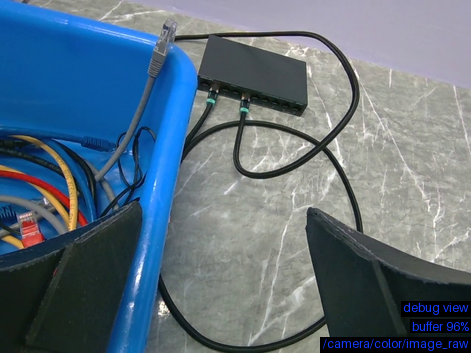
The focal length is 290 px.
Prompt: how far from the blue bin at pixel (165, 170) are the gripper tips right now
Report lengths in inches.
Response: 1.8

